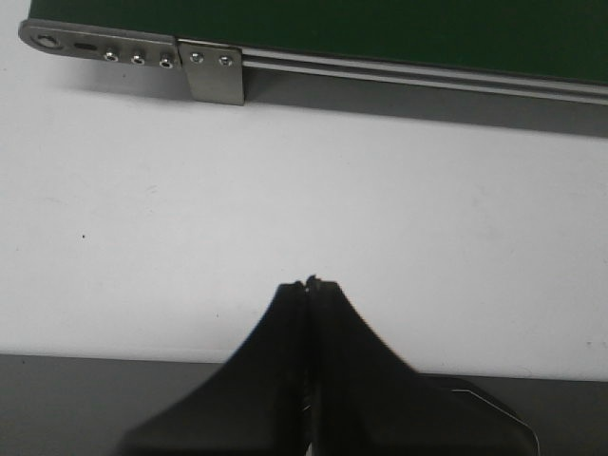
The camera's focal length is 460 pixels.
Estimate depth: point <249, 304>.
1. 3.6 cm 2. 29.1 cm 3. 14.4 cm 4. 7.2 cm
2
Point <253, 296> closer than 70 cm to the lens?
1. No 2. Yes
2
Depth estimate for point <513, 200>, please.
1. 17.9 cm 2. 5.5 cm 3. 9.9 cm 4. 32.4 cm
4
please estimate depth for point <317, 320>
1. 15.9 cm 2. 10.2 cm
2
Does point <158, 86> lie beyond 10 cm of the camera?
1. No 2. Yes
2
